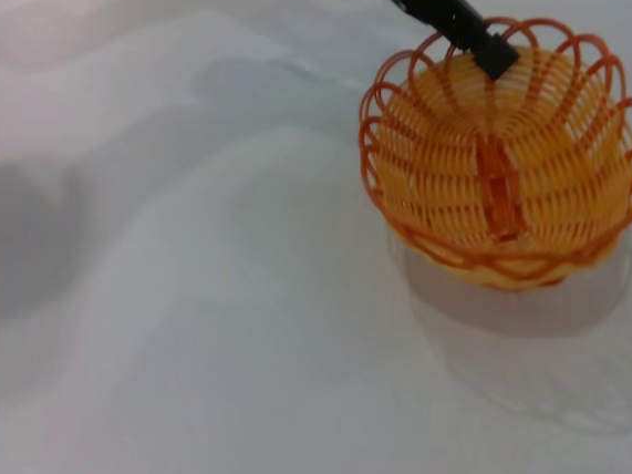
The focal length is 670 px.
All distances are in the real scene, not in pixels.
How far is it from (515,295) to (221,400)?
0.15 m

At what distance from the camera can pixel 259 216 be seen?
38.1cm

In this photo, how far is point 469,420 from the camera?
0.28m

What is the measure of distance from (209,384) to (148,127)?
21.3 centimetres

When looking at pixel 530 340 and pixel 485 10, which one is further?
pixel 485 10

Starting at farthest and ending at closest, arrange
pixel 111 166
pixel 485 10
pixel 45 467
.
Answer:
pixel 485 10
pixel 111 166
pixel 45 467

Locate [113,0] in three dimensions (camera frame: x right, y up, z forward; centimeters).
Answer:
(-17.9, 20.9, 59.5)

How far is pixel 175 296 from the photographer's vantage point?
13.43 inches

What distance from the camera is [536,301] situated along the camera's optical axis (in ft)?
1.09

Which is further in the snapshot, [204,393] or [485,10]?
[485,10]

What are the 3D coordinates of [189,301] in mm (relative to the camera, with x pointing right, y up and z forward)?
(-64, -33, 338)

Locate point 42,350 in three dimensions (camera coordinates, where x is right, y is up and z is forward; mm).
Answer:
(-130, -54, 322)

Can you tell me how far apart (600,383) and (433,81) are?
0.660 ft

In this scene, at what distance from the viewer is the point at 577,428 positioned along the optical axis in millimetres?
279

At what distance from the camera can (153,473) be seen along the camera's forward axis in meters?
0.28

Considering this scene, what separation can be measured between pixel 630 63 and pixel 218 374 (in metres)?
0.36

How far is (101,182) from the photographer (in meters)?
0.41

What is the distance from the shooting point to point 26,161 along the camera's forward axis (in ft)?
1.42

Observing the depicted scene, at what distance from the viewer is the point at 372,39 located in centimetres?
51.9

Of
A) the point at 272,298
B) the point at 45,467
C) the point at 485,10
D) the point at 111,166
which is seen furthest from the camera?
the point at 485,10

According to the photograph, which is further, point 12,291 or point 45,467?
point 12,291

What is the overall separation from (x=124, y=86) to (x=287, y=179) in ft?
0.55

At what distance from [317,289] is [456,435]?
0.10 meters
